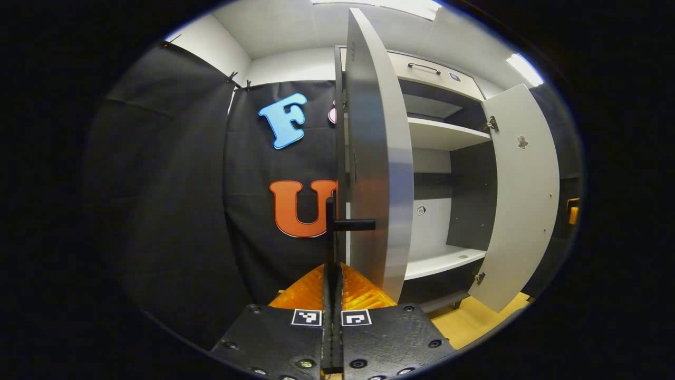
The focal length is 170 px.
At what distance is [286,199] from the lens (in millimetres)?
731

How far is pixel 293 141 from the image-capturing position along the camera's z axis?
74.2 centimetres

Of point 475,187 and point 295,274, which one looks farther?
point 295,274

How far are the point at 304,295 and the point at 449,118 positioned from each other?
0.786m

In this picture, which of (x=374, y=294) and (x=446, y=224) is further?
(x=446, y=224)

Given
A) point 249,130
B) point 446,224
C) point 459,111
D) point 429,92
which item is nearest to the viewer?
point 429,92

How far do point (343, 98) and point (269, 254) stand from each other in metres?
0.780

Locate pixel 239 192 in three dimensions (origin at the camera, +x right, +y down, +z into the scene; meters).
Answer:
(-0.446, -0.005, 0.695)

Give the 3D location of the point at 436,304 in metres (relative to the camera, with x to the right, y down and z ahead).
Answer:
(0.379, 0.471, 0.412)

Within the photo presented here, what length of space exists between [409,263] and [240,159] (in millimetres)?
855

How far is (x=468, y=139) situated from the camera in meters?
0.392

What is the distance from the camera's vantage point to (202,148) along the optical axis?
513 millimetres

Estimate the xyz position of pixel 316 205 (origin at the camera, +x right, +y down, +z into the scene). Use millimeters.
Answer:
(-83, 62, 752)

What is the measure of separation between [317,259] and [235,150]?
72.3cm

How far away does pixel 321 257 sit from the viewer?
75.9 centimetres

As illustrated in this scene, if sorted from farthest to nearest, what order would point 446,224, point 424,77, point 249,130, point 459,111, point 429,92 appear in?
point 249,130 > point 446,224 > point 459,111 > point 429,92 > point 424,77

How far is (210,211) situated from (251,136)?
44.4cm

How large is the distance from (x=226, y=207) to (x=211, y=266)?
1.076 feet

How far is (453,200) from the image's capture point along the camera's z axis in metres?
0.581

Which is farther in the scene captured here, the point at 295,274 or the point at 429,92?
the point at 295,274

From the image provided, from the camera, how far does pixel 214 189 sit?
1.941 ft

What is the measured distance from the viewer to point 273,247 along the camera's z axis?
72.7 cm

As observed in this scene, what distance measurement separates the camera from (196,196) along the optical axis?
49.5cm
